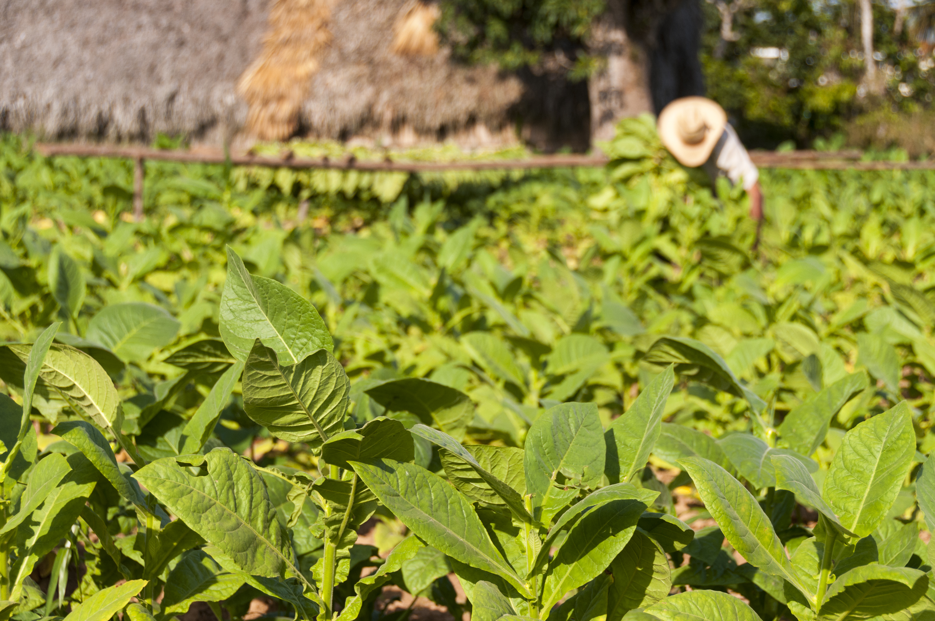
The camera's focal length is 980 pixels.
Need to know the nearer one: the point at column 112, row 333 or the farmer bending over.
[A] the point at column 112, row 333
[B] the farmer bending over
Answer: [A]
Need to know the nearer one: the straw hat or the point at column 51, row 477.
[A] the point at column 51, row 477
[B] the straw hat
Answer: [A]
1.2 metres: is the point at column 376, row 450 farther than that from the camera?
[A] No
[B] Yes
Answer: [B]
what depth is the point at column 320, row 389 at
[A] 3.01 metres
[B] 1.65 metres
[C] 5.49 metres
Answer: [B]
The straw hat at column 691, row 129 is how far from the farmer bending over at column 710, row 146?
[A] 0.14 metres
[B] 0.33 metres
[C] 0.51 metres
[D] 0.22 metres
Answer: [A]
